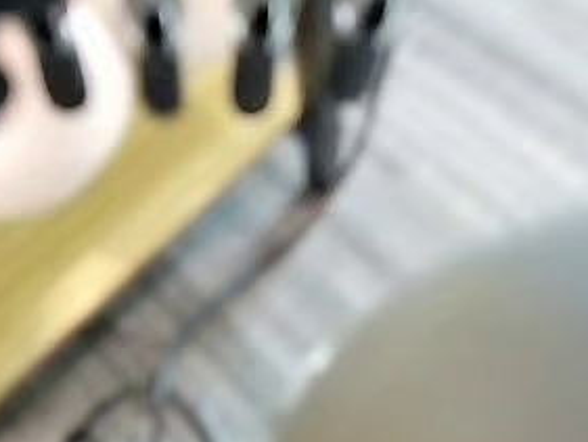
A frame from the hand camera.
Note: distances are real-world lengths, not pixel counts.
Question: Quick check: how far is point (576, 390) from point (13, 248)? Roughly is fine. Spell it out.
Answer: forty-six centimetres

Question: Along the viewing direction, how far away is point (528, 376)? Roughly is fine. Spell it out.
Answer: nine centimetres

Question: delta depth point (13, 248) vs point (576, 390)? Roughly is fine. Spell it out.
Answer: thirty-nine centimetres

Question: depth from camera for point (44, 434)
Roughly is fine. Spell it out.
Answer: fifty-two centimetres

